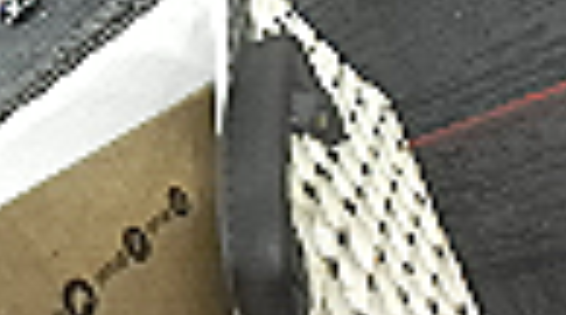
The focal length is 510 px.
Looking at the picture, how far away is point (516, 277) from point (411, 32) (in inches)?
11.95

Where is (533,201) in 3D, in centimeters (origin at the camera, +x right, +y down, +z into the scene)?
(26.7, 4.5, 60.9)

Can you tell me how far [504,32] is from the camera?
2.026ft

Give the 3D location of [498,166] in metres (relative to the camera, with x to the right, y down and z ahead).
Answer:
(0.238, 0.008, 0.622)

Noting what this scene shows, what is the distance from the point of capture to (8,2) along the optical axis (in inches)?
36.02

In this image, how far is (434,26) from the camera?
2.125 ft

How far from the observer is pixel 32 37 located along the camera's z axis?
969 millimetres

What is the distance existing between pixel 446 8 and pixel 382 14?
0.247 ft

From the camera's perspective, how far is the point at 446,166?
64.5cm

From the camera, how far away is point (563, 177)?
0.597 meters

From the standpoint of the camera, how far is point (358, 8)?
68.6cm

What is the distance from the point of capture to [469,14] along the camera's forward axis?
0.631 meters

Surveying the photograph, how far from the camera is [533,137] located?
60.8cm

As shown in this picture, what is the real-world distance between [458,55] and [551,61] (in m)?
0.092

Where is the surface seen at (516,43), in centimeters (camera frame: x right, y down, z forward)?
(25.7, -12.9, 61.3)
